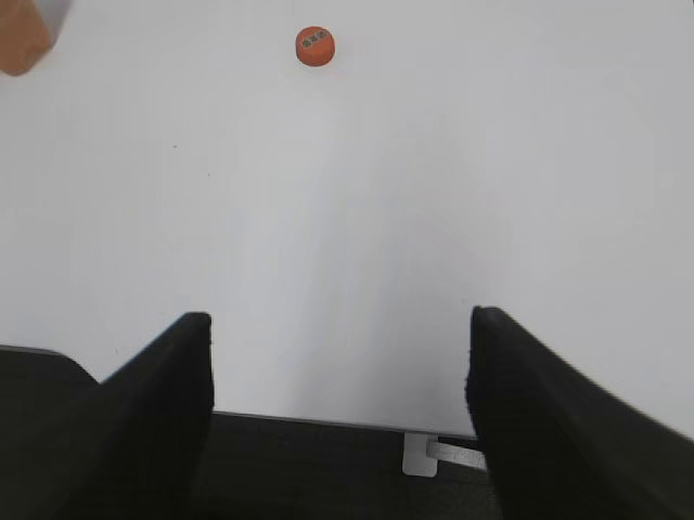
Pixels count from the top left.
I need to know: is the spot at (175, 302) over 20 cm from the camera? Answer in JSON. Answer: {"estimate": true}
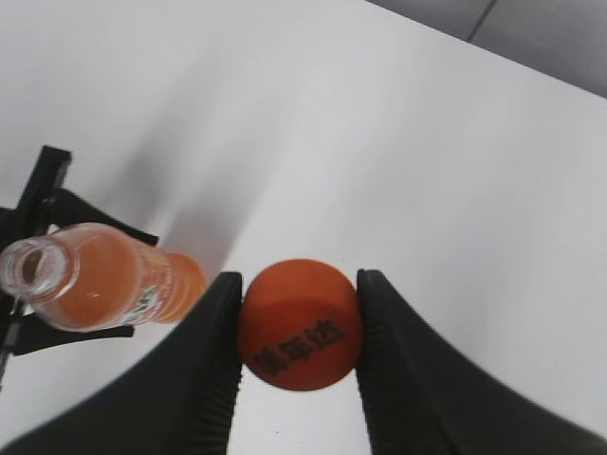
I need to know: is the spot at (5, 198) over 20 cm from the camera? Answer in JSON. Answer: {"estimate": true}
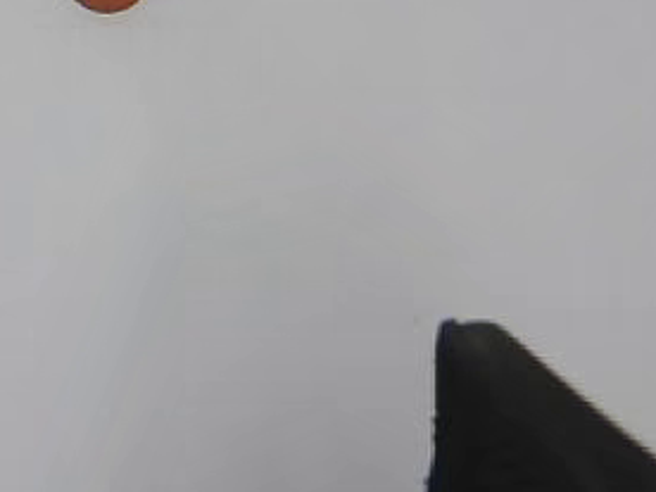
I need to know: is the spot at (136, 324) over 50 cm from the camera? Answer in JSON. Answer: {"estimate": false}
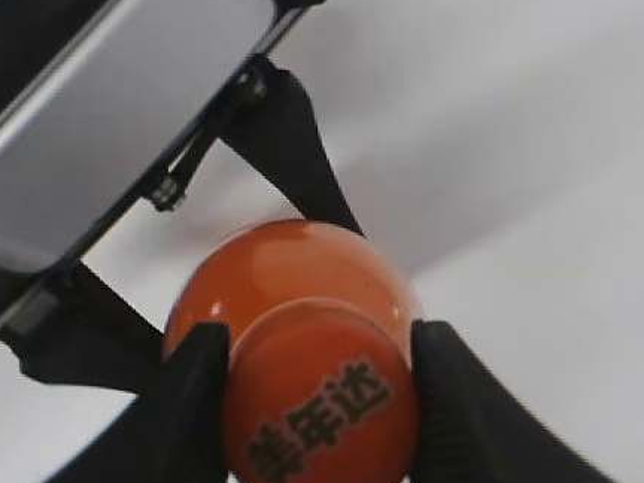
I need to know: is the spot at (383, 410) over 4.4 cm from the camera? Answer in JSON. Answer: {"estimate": true}
